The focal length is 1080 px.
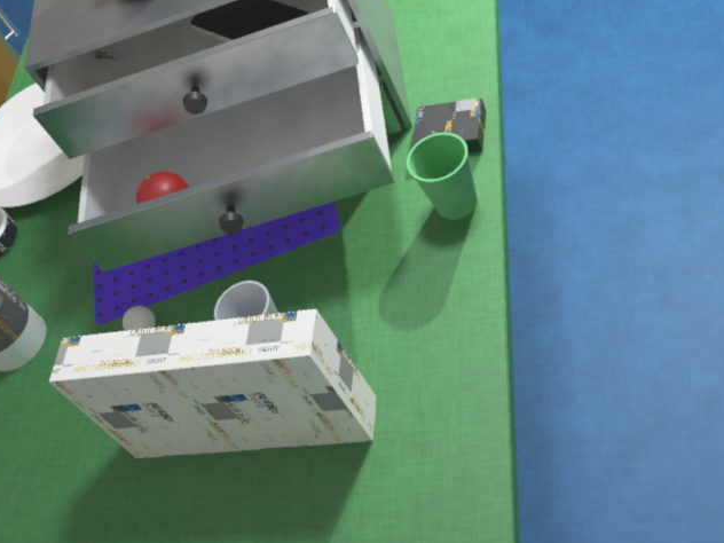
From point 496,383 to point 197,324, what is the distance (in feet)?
1.05

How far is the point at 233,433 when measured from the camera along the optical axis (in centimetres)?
116.9

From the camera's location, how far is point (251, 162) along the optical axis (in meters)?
1.31

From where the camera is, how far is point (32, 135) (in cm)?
165.8

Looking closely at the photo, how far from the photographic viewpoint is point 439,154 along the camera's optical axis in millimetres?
1275

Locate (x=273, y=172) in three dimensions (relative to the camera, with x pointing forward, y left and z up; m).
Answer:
(1.183, 0.097, 0.109)

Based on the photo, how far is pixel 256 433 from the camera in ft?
3.82

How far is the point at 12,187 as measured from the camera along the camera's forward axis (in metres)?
1.60

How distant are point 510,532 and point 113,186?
66.2 centimetres

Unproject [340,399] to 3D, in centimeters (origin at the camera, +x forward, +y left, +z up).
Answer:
(108.1, 2.1, -12.8)

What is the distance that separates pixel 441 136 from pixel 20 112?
30.21 inches

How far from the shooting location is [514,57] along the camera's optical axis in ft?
7.49

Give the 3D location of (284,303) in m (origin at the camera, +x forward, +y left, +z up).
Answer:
(1.304, 0.093, -0.038)

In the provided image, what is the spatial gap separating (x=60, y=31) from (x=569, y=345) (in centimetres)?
99.8

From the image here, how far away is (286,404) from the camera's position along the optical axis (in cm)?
110.2

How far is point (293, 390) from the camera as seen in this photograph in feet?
3.52

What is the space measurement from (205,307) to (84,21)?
0.37 meters

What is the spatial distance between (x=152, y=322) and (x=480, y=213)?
42.3 centimetres
